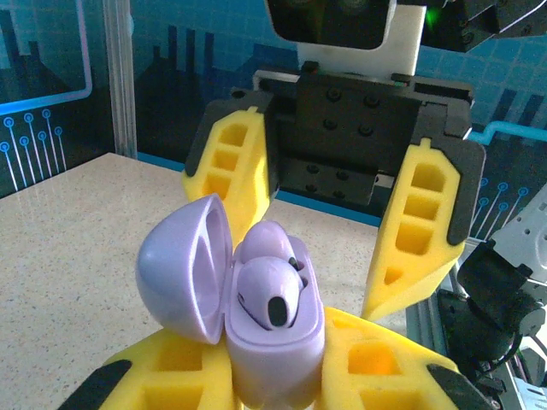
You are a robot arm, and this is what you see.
Depth check: is the lavender case near (x=275, y=363) in front of the surface at (x=280, y=79) from the camera's point of view? (Y/N)
Answer: Y
I need to know: is the surface at (x=74, y=229) over 30 cm from the camera? (Y/N)
Answer: Y
Is the surface at (x=16, y=172) out past 100 cm from the camera? (Y/N)
Answer: N
Tell me how far into the scene the surface at (x=119, y=49) sits, measured from the camera. [cm] Tell me briefly.
Answer: Roughly 72.7 cm.
